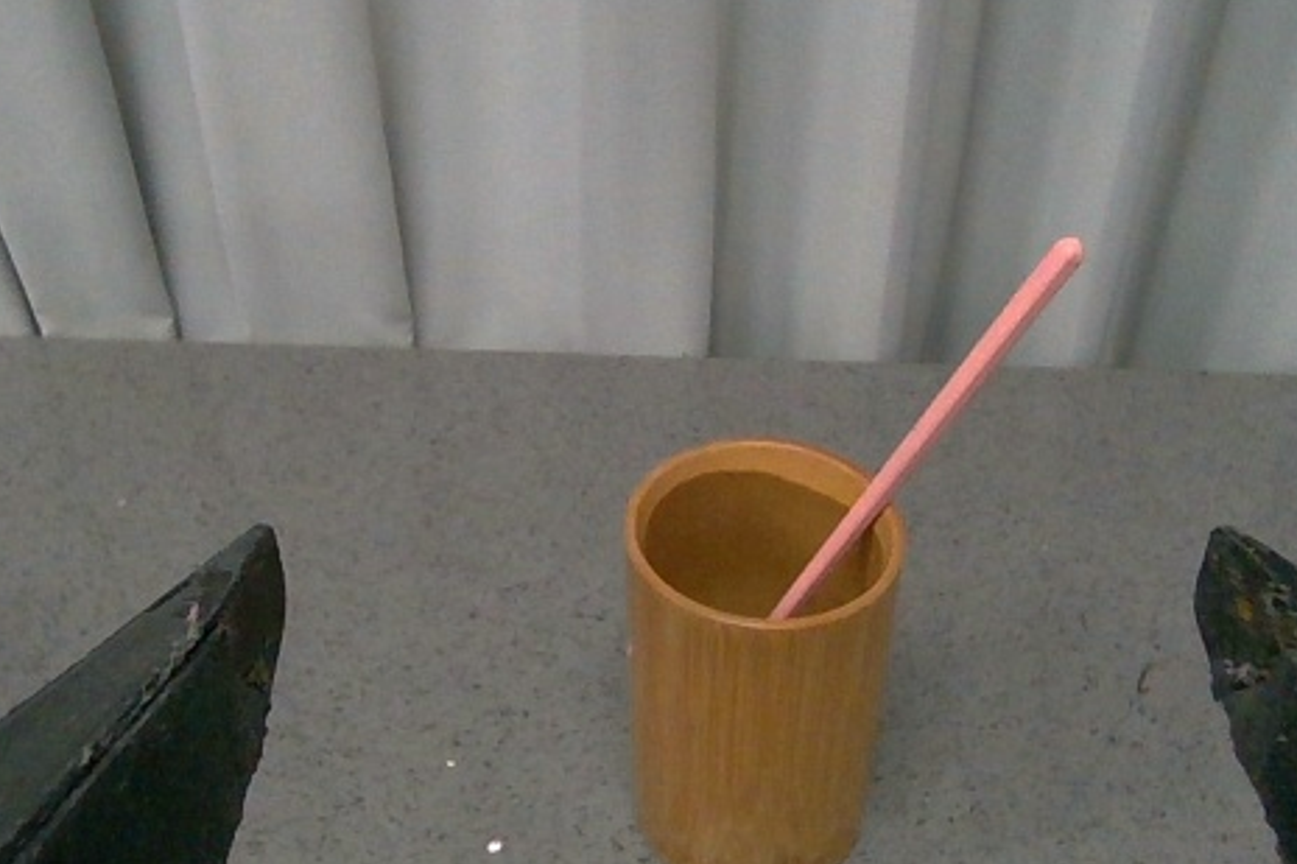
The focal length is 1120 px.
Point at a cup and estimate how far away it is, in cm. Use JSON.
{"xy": [753, 706], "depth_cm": 31.1}
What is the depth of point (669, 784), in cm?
34.8
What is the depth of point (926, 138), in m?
0.583
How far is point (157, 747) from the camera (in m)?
0.077
